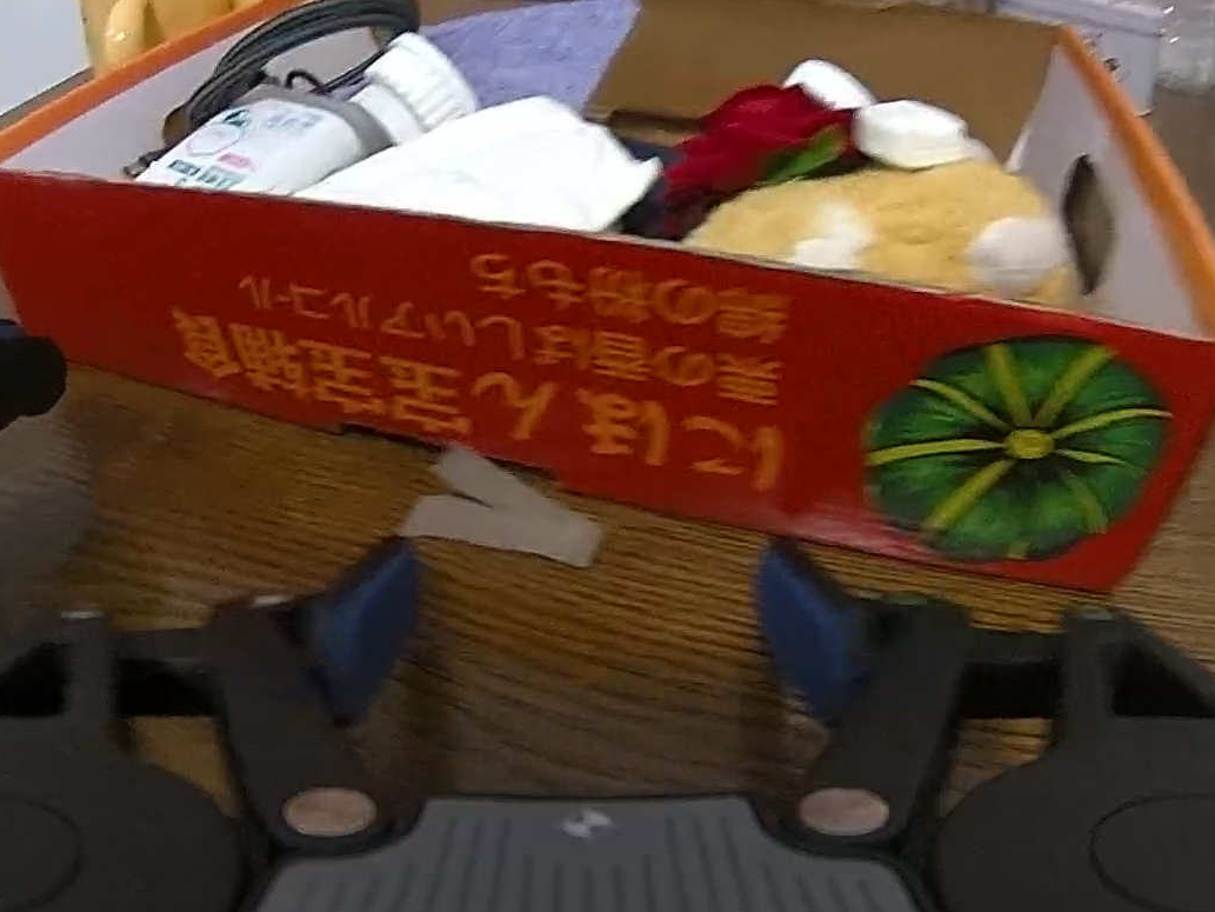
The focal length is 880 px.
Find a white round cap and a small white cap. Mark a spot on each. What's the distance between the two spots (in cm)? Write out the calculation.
White round cap: pixel (427, 91), depth ≈ 24.5 cm
Small white cap: pixel (905, 133), depth ≈ 20.5 cm
Gap in the image plane ≈ 12.8 cm
Depth gap = 24.5 - 20.5 = 4.0 cm
Straight-line distance = √(gap in the image plane² + depth gap²) = √(12.8² + 4.0²) = 13.4 cm
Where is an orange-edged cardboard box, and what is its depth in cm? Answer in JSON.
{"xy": [925, 425], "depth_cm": 15.4}
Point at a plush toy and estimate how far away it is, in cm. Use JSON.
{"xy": [943, 224], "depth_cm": 19.4}
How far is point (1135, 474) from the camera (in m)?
0.144
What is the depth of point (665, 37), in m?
0.355
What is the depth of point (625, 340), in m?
0.165
